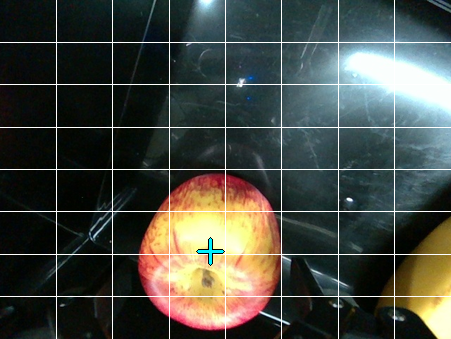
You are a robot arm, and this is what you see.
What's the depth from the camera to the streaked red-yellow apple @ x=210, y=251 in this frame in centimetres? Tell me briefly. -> I'd estimate 11.1 centimeters.
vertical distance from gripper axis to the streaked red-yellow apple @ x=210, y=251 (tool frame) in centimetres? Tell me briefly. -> You need 3.5 centimeters up.
